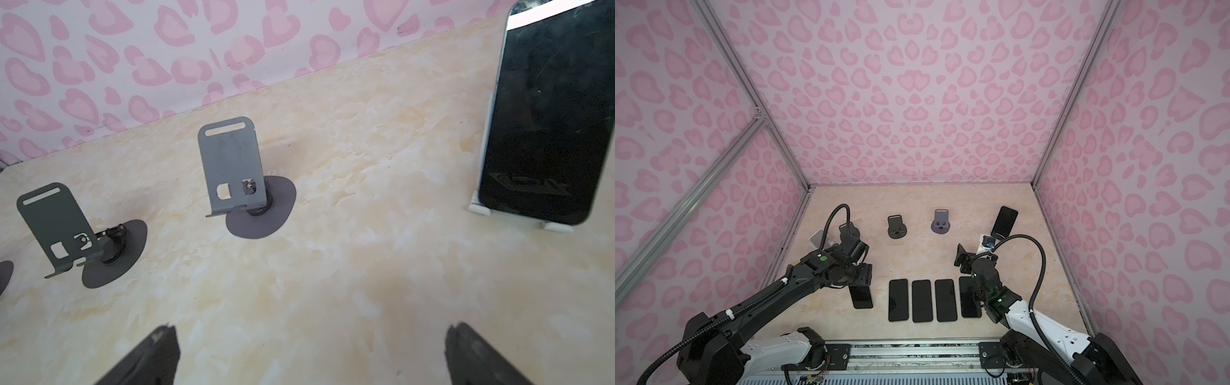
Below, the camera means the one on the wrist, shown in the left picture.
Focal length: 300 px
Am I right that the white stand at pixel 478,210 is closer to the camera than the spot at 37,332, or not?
Yep
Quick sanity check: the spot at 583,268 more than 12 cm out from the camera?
Yep
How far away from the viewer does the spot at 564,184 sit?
Approx. 21.0 cm
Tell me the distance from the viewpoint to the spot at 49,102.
Approx. 58.1 cm
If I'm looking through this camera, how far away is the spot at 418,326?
Approx. 22.0 cm
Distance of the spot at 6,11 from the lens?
Approx. 46.6 cm
